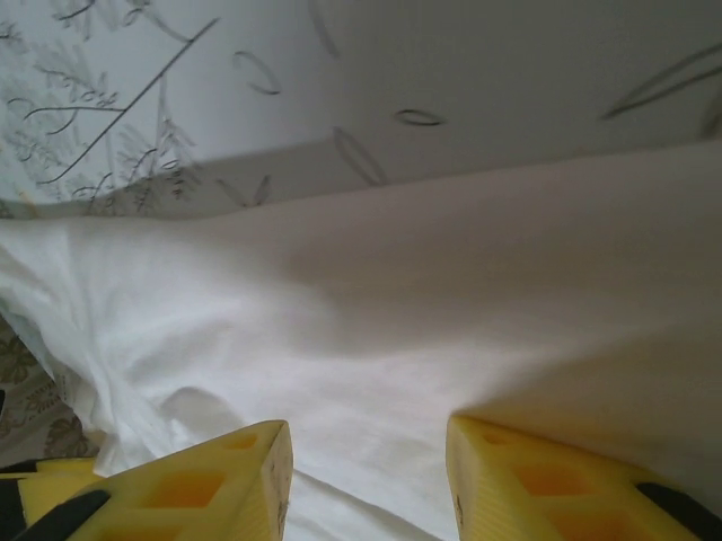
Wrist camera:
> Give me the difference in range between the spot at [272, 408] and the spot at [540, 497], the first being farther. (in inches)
3.1 in
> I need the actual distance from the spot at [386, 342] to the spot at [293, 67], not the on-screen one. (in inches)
2.1 in
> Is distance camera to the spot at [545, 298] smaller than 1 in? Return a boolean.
false
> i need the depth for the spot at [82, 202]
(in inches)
6.2 in
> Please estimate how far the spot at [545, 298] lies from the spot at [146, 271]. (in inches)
5.0 in
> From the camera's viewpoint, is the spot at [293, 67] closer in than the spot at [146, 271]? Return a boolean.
true
